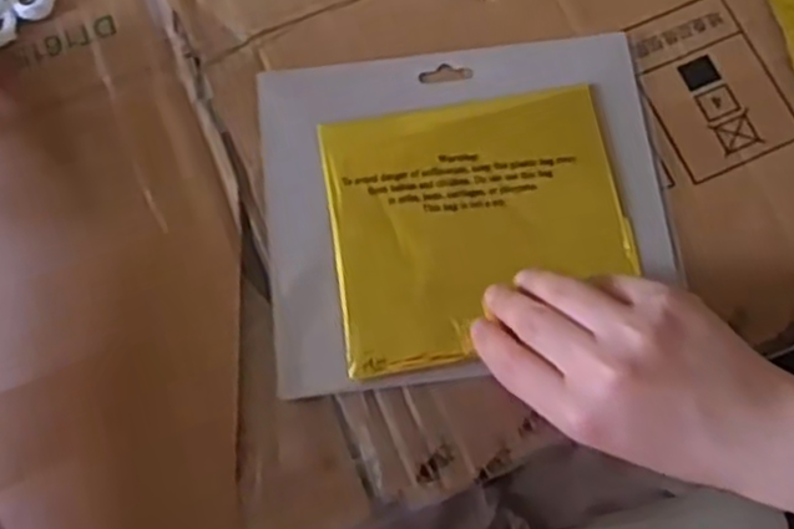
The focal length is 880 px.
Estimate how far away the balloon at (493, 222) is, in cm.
42.5
